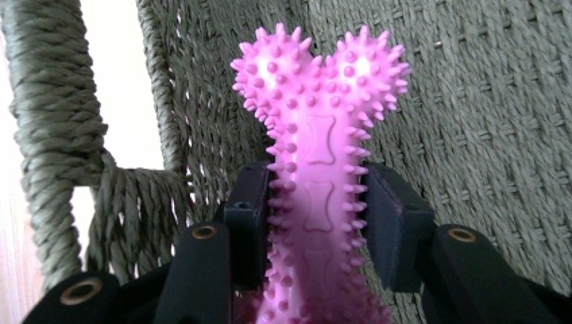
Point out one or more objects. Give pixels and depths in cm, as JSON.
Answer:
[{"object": "pink spiky bone toy", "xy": [321, 147], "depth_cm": 7.7}, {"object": "basket", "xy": [486, 122], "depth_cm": 14.4}]

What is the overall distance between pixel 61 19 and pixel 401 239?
9.4 cm

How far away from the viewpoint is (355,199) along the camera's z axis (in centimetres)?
8.0

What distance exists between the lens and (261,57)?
80 millimetres

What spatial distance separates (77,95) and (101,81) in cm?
15.9

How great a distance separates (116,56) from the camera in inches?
7.79

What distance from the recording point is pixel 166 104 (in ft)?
0.350

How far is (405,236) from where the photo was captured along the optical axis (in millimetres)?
68

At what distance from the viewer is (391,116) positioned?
0.154 metres

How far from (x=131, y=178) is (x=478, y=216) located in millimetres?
153

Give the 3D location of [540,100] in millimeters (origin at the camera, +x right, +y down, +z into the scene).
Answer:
(121, -29, 138)

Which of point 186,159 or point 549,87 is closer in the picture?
point 186,159

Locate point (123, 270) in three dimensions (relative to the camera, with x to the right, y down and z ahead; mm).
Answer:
(-34, 23, 61)

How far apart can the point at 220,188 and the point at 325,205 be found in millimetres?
67

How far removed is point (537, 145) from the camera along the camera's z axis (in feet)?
0.458

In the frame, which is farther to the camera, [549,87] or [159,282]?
[549,87]

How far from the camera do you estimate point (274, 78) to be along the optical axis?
0.262 feet

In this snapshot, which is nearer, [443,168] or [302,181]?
[302,181]
